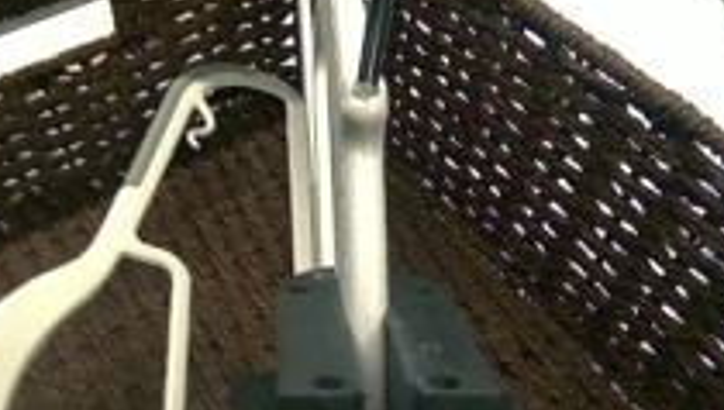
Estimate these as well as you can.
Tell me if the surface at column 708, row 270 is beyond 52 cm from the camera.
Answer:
Nope
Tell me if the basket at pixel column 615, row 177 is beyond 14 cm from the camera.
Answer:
Yep
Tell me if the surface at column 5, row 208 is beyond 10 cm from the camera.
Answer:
Yep
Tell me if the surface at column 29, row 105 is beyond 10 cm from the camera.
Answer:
Yep
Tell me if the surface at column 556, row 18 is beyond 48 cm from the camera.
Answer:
Nope
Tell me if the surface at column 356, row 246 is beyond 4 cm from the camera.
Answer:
Yep
